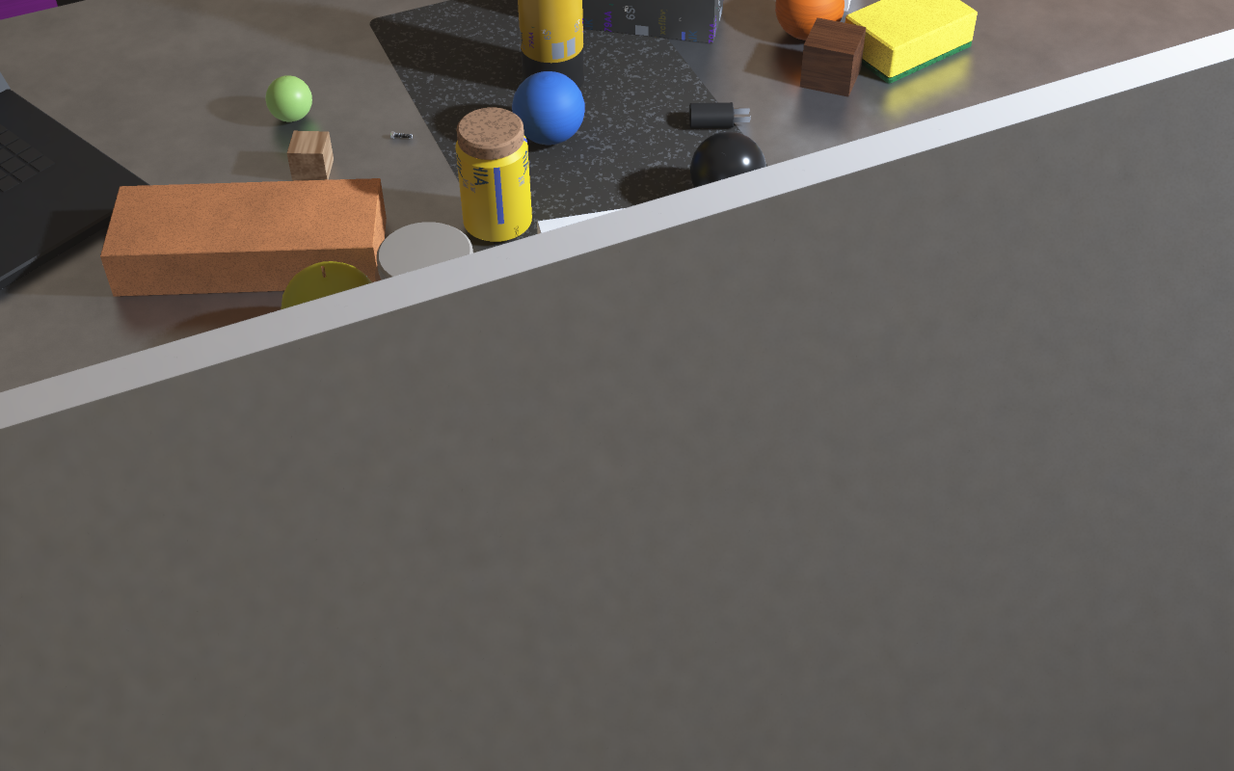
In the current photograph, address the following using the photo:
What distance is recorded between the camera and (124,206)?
52.56 inches

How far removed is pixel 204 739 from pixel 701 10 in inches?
38.06

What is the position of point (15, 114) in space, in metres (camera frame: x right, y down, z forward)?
(-0.565, -0.255, 1.482)

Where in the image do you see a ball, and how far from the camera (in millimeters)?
[288, 98], 1459 millimeters

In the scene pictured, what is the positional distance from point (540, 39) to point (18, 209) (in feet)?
1.612

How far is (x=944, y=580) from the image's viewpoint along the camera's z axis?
102.2cm

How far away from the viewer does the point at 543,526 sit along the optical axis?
0.804 m

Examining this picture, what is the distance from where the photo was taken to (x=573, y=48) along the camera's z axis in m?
1.482

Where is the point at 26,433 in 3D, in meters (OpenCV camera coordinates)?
(-0.233, 0.019, 0.622)

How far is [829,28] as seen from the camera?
1505mm

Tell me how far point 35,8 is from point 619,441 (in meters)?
2.054

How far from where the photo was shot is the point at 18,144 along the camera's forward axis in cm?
144.9

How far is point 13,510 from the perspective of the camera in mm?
647

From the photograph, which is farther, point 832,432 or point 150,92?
point 150,92

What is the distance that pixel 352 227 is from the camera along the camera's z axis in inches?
51.73

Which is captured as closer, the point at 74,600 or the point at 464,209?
the point at 74,600

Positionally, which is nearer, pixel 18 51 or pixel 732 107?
pixel 732 107

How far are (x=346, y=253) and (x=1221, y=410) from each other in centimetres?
68.8
